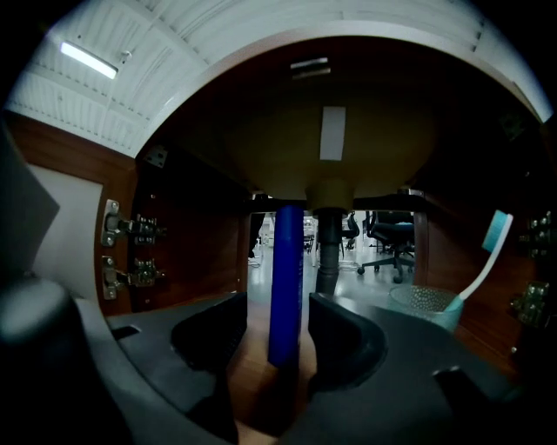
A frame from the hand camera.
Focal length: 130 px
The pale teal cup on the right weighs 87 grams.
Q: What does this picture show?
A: It shows a gripper reaching into a dark wooden cabinet under what looks like a sink basin, with a tall blue object between its jaws, a pipe behind it and a teal cup holding a brush on the right.
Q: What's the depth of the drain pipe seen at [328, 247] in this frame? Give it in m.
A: 0.191 m.
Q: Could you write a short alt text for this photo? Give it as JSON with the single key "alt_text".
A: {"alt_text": "Wide-angle view from a gripper inside a wooden cabinet, with a blue upright object between its jaws and a pale teal cup to the right."}
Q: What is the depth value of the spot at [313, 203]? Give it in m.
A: 0.194 m.
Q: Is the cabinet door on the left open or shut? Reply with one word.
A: Open
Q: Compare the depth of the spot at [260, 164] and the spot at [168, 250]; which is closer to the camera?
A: The spot at [260, 164].
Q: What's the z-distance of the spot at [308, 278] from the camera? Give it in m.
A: 1.046 m.
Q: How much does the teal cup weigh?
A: The teal cup weighs 87 grams.
